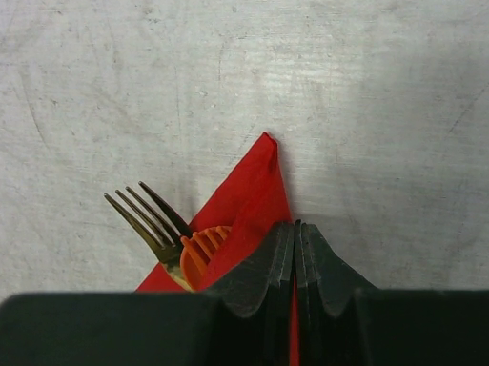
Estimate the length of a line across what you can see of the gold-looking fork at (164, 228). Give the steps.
Physical size: about 1.9 cm
Edges: (147, 243), (179, 216)
Size in the image = sqrt((179 - 147)^2 + (243 - 216)^2) = 42 px
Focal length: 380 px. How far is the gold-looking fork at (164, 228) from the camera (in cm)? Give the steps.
Distance = focal length * physical size / size in the image = 380 * 1.9 / 42 = 17.2 cm
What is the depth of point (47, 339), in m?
0.031
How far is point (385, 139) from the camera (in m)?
0.144
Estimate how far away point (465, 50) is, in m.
0.132
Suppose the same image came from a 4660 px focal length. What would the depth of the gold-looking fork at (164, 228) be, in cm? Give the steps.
Distance = focal length * physical size / size in the image = 4660 * 1.9 / 42 = 210.8 cm
